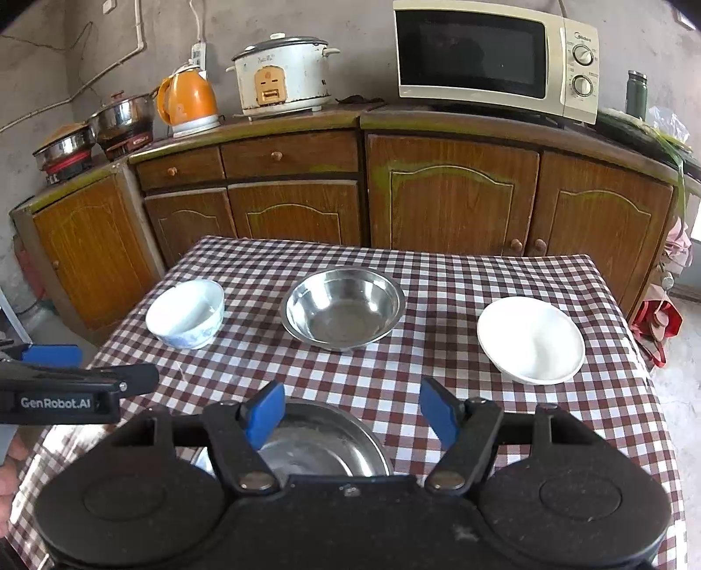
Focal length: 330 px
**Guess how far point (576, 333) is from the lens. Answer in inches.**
roughly 14.2 inches

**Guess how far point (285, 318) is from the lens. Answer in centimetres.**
roughly 42.8 centimetres

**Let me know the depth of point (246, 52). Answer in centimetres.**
roughly 63.8 centimetres

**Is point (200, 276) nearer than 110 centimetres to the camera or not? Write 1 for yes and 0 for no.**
1

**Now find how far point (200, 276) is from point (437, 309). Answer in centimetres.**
roughly 45.9 centimetres

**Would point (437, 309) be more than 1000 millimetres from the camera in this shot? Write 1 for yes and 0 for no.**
0

